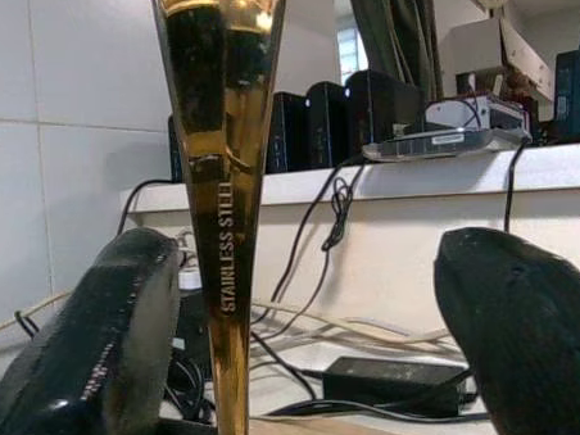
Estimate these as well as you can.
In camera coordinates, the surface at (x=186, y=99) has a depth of 0.07 m.
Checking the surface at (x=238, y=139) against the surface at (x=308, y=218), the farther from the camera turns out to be the surface at (x=308, y=218).
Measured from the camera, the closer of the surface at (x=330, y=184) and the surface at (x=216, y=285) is the surface at (x=216, y=285).
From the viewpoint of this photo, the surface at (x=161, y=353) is 0.08 m away.
